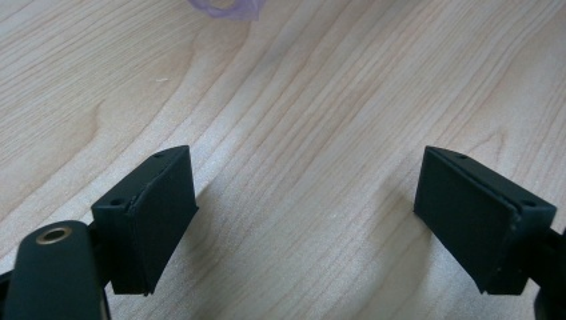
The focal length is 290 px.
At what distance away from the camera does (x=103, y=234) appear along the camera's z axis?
6.0cm

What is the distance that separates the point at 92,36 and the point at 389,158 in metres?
0.147

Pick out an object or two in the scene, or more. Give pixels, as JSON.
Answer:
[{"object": "purple bag", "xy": [228, 10]}]

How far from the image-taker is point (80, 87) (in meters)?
0.125

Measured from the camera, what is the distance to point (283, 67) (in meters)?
0.130

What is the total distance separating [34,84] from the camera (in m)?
0.125

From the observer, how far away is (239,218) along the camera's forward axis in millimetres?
100

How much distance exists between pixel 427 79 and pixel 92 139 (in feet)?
0.467

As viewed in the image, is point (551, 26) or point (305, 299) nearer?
point (305, 299)

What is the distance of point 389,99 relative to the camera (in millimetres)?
122

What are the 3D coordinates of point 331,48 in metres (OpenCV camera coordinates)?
(0.023, -0.052, 0.135)

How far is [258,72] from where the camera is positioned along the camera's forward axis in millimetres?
128

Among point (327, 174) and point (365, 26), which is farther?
point (365, 26)

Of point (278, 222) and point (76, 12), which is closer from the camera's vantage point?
point (278, 222)

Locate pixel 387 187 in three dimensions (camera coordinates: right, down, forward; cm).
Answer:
(3.8, 1.0, 10.5)

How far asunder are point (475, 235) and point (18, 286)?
0.090 m

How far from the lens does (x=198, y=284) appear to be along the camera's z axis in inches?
3.56

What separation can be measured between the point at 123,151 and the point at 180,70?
0.044 m
